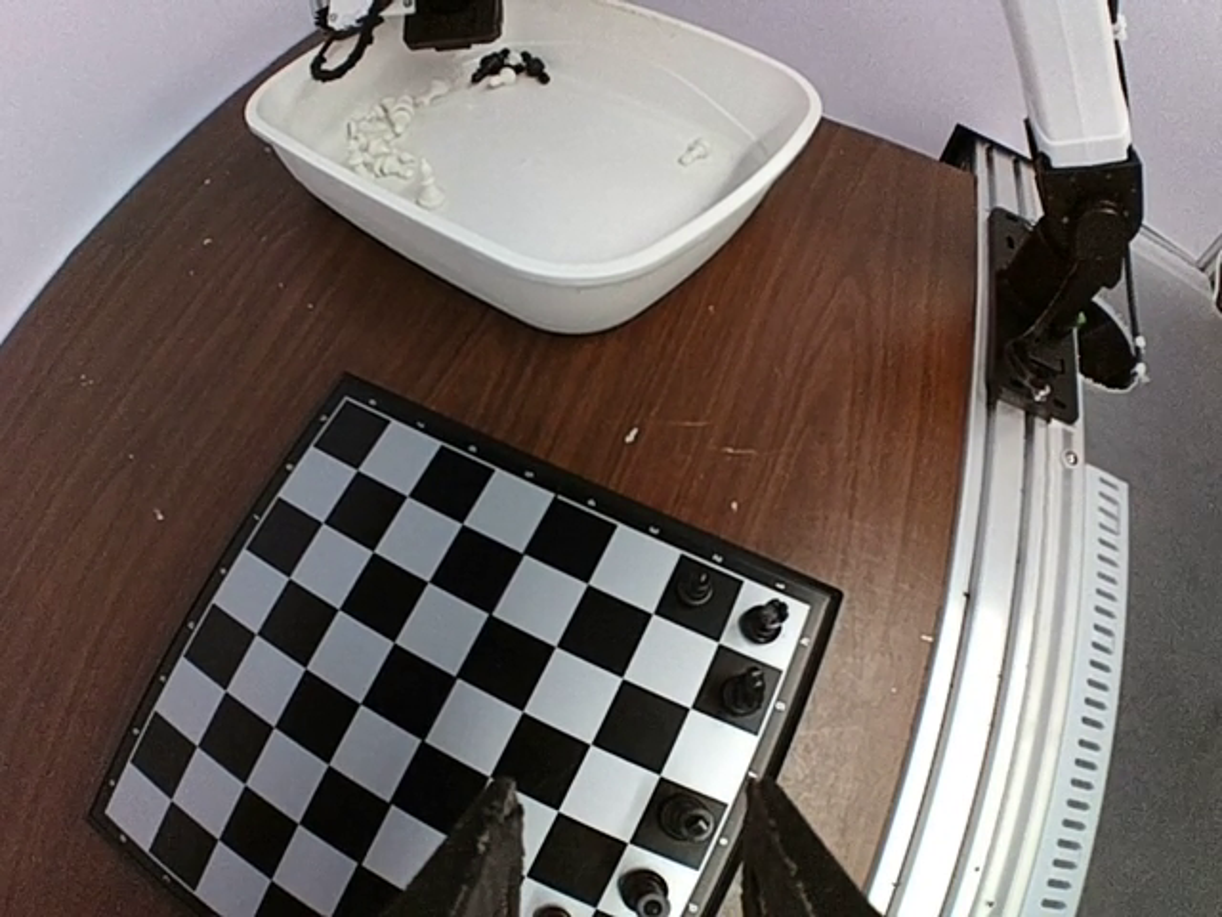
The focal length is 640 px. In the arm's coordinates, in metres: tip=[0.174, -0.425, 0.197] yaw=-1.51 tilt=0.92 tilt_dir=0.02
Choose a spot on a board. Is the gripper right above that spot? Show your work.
Board: pixel (434, 612)
Spot straight below the gripper: (614, 800)
Error right in the picture ≈ -0.079 m
Error up in the picture ≈ 0.077 m
Picture right, in the arm's axes = (cos(yaw), sin(yaw)) = (cos(-1.51), sin(-1.51)) = (0.061, -0.998)
Picture up, in the arm's axes = (-sin(yaw), cos(yaw)) = (0.998, 0.061)
Move = error right × picture right + error up × picture up = -0.079 × (0.061, -0.998) + 0.077 × (0.998, 0.061) = (0.072, 0.084) m
Goal = tip + move = (0.174, -0.425) + (0.072, 0.084) = (0.246, -0.341) m
Length of the move = √(0.072² + 0.084²) = 0.111 m
Lined up (within 0.02 m)? 0.111 ≥ 0.02, so no
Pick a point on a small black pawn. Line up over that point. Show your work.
Small black pawn: pixel (745, 692)
Spot straight below the gripper: (614, 800)
Error right in the picture ≈ 0.053 m
Error up in the picture ≈ 0.043 m
Picture right, in the arm's axes = (cos(yaw), sin(yaw)) = (cos(-1.51), sin(-1.51)) = (0.061, -0.998)
Picture up, in the arm's axes = (-sin(yaw), cos(yaw)) = (0.998, 0.061)
Move = error right × picture right + error up × picture up = 0.053 × (0.061, -0.998) + 0.043 × (0.998, 0.061) = (0.046, -0.050) m
Goal = tip + move = (0.174, -0.425) + (0.046, -0.050) = (0.220, -0.475) m
Length of the move = √(0.046² + (-0.050)²) = 0.068 m
Lined up already (within 0.02 m)? 0.068 ≥ 0.02, so no
